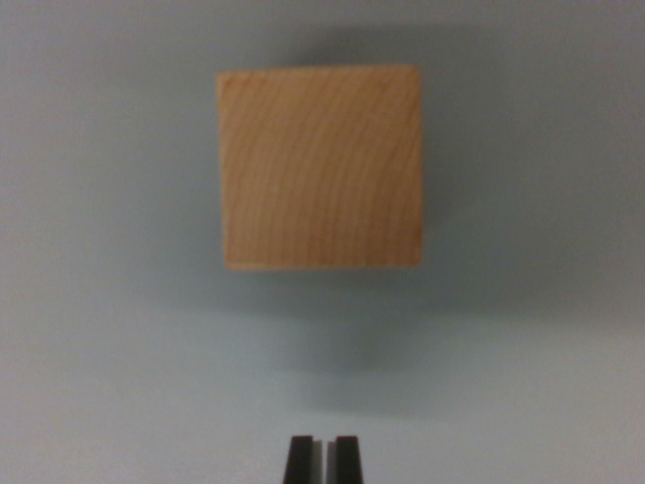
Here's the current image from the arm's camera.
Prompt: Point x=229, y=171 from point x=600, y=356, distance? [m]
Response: 0.119 m

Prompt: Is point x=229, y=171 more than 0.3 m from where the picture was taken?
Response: no

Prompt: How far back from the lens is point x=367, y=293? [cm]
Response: 17.8 cm

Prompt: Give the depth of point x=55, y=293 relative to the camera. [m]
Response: 0.179 m

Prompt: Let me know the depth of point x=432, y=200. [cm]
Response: 17.6 cm

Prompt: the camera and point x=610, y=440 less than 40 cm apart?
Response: yes

